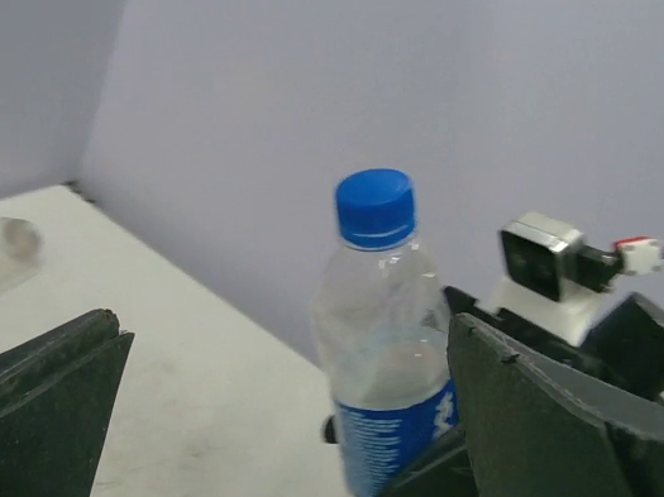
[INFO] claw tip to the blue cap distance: 7.1 cm
